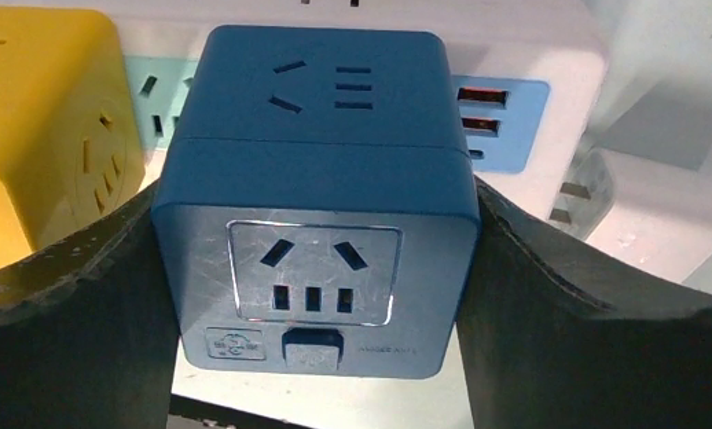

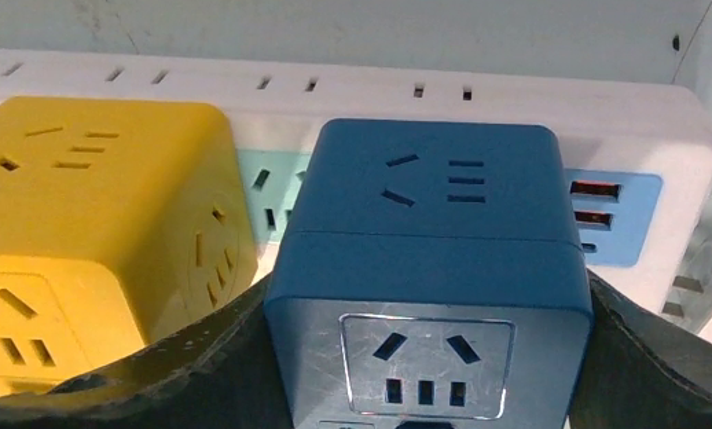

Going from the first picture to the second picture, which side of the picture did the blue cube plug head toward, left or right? right
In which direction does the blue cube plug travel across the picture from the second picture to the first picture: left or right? left
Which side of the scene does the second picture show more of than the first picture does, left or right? left
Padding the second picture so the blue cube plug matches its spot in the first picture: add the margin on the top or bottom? bottom
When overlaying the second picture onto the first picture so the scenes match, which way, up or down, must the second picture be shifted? up
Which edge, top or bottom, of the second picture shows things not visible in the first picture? top
